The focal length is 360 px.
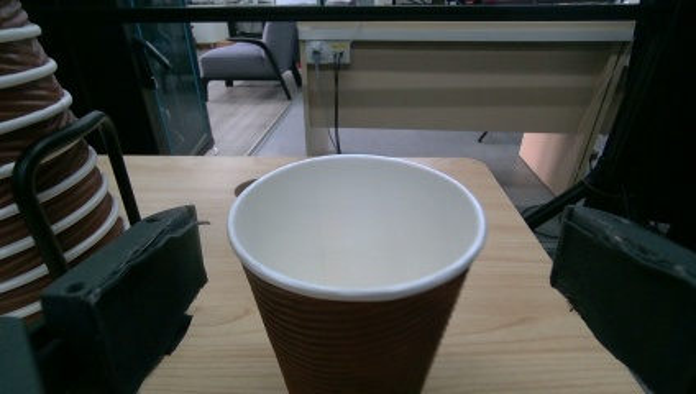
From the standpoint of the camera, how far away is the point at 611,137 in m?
1.107

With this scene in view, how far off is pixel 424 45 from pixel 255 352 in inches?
53.89

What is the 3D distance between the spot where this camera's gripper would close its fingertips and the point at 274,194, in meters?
0.053

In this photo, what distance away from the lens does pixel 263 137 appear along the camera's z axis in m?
2.392

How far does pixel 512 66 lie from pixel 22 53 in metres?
1.518

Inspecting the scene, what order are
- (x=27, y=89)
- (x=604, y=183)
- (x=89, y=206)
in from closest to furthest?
1. (x=27, y=89)
2. (x=89, y=206)
3. (x=604, y=183)

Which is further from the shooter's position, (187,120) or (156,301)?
(187,120)

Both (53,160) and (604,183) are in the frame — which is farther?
(604,183)

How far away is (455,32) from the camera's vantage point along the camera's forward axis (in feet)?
4.261

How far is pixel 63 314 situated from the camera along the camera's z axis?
55mm

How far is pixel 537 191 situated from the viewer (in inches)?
68.19

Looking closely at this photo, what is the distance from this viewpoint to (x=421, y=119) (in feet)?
4.907

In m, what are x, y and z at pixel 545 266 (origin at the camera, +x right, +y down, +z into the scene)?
(0.146, 0.052, 0.261)

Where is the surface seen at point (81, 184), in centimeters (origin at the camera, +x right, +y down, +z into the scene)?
(-11.7, -0.5, 15.6)

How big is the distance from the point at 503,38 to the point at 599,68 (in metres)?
0.402

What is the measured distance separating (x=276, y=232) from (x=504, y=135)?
2539 millimetres

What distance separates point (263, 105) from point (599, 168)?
2.548m

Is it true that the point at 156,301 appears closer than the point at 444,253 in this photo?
Yes

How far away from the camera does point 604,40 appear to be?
1275 millimetres

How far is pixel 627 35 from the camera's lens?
4.124ft

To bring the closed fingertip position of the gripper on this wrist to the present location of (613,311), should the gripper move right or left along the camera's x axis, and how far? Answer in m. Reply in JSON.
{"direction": "right", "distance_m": 0.045}

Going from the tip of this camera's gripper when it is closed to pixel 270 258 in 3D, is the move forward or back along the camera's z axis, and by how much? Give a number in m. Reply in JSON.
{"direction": "forward", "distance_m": 0.033}

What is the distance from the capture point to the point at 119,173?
19.6 cm

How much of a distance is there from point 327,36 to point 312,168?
1.318 meters

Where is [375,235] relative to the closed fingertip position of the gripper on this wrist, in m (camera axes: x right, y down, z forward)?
(0.004, 0.012, 0.057)

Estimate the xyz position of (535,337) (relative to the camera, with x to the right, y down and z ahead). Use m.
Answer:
(0.111, 0.082, 0.208)

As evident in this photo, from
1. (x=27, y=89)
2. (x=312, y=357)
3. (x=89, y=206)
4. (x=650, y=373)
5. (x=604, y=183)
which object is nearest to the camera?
(x=650, y=373)
